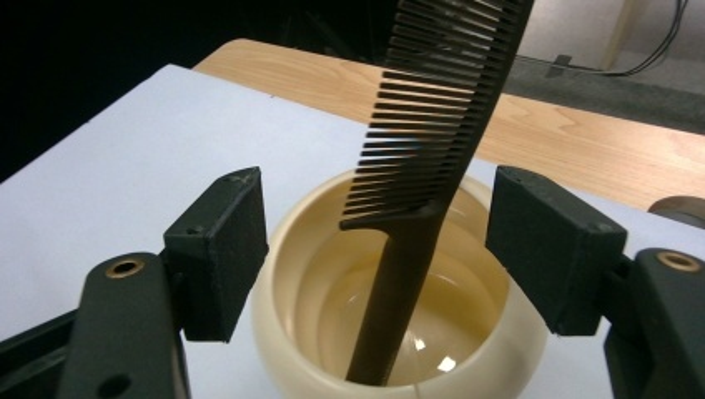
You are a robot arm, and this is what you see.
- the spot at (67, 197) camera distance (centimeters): 34
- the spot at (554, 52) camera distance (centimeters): 143
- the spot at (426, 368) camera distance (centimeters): 19
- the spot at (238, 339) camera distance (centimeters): 22
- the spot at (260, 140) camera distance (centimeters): 33
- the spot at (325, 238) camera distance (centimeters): 16
